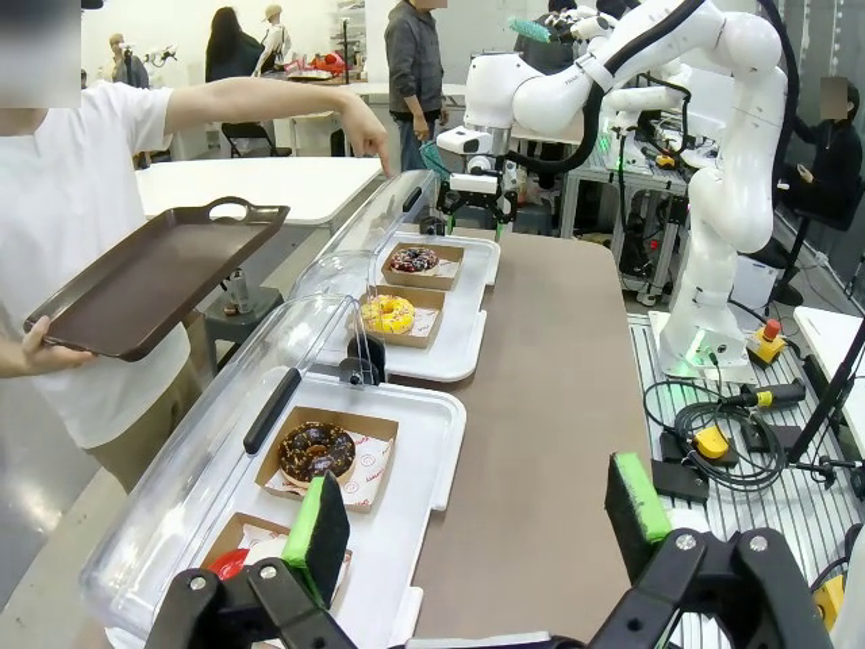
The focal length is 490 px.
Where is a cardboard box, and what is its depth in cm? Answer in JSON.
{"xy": [449, 253], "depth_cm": 99.6}
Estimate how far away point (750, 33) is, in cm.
51.8
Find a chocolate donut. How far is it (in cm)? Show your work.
Pixel: (412, 260)
Endpoints: (391, 260), (438, 260)
Size in pixels = 438 - 391 = 47 px
Physical size ≈ 9.2 cm
Depth = focal length × physical size / size in pixels = 490 × 9.2 / 47 = 95.9 cm
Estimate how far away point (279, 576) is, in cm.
10.5
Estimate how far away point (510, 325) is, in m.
0.822
